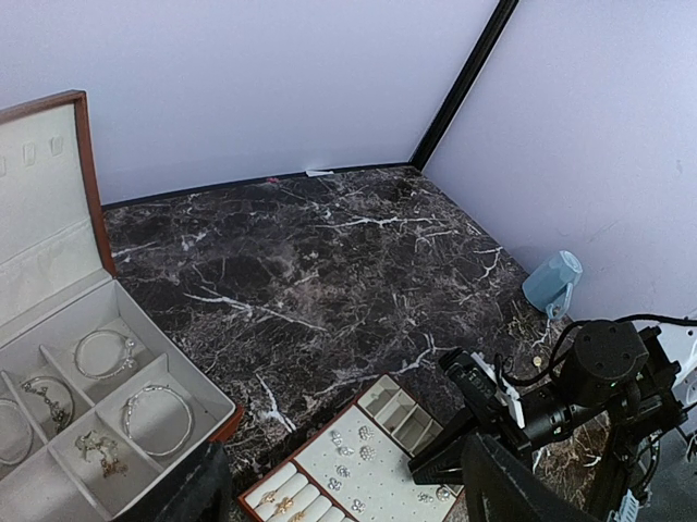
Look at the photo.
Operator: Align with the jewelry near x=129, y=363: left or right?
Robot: left
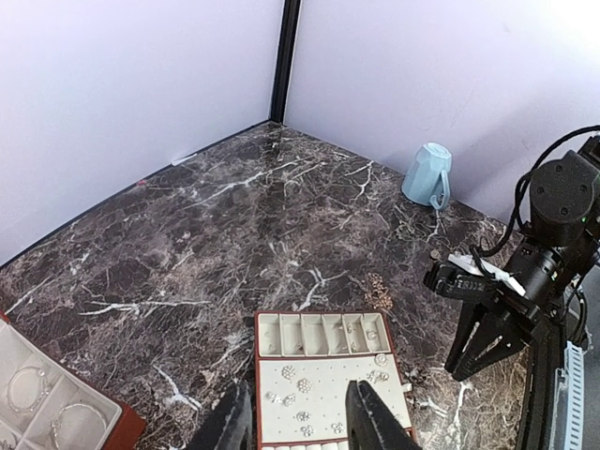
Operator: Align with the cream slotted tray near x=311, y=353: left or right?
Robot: right
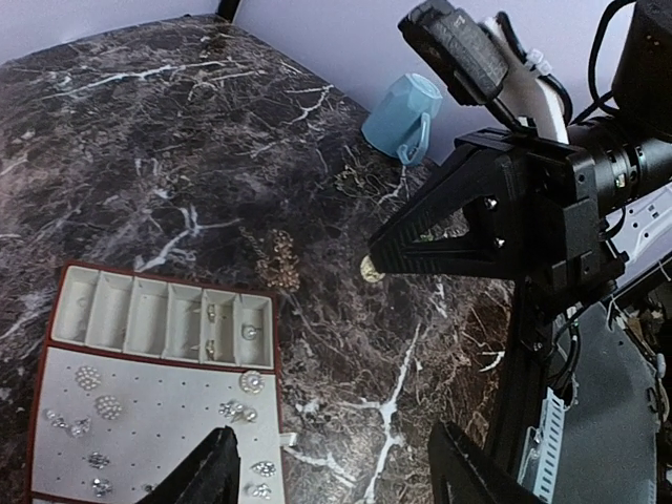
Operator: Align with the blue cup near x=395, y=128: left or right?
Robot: right
